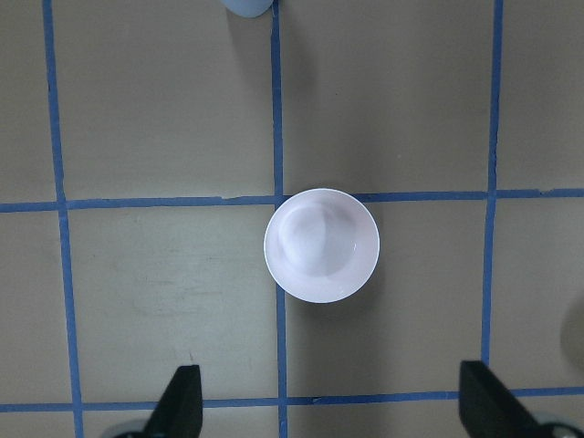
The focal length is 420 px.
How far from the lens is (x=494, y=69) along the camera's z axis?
463 millimetres

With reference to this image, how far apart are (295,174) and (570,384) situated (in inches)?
16.37

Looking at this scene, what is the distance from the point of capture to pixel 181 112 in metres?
0.462

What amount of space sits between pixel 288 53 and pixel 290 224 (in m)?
0.185

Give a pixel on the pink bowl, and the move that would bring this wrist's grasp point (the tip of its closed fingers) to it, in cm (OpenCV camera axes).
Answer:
[321, 245], offset (1.8, -3.0, 31.9)

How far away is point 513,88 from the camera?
0.466 meters

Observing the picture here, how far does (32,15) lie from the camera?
44.7 centimetres

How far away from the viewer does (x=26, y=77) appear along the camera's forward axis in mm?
454

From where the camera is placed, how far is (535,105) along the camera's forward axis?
468mm

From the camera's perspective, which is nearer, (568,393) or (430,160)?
(430,160)

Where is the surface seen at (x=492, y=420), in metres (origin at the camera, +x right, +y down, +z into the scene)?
(0.056, 0.057, 0.120)

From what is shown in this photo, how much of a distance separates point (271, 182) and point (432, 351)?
27.4 cm

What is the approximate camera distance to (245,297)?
19.16 inches

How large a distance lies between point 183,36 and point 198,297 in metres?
0.289

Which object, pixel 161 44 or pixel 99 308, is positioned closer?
pixel 161 44

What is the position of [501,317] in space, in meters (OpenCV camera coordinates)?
(0.242, 0.113, 0.495)

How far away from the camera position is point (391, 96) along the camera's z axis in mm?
464
